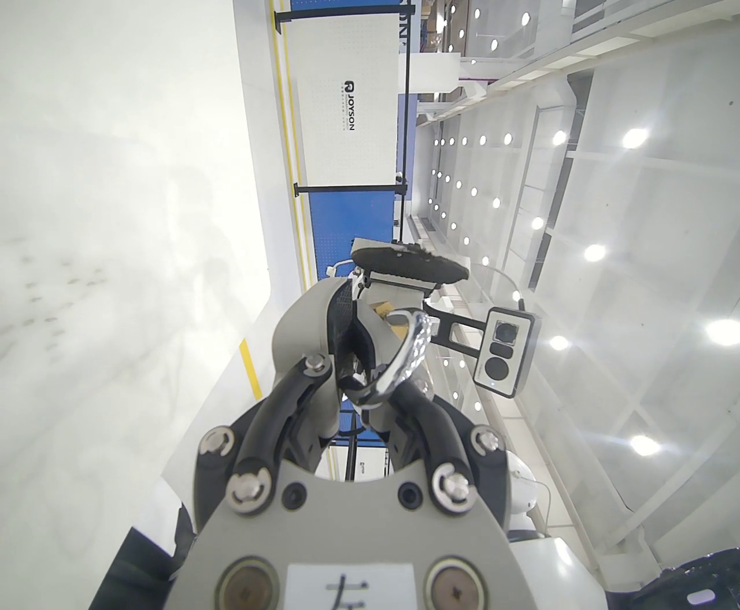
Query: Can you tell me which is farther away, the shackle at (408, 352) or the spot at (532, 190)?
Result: The spot at (532, 190)
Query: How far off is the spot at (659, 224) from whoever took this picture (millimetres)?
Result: 3409 mm
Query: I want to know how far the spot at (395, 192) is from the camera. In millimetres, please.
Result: 2802 mm
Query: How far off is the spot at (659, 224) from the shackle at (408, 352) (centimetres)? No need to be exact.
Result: 533 cm
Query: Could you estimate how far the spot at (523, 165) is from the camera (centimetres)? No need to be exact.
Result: 571 cm
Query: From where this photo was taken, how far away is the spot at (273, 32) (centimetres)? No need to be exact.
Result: 217 cm
